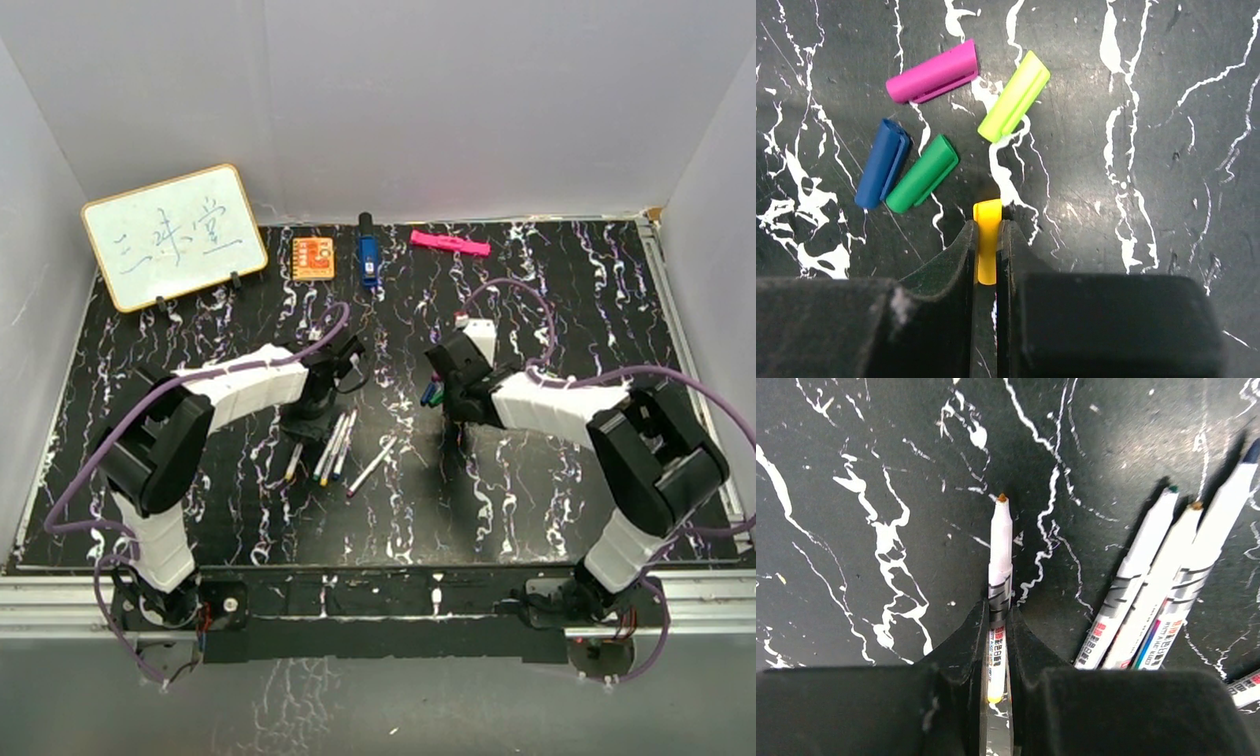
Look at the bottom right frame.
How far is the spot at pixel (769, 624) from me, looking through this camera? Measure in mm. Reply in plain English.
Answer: Depth: 198 millimeters.
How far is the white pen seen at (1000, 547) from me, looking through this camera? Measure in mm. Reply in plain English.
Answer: Depth: 123 millimeters.
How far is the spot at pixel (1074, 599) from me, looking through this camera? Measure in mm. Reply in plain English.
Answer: Depth: 139 millimeters.
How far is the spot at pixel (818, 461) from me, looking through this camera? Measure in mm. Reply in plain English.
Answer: Depth: 121 millimeters.
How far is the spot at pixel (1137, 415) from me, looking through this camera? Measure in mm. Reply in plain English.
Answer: Depth: 92 millimeters.
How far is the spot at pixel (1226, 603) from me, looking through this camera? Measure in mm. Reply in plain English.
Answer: Depth: 125 millimeters.
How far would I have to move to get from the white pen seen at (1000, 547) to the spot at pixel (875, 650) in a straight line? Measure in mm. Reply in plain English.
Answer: Looks like 121 millimeters.
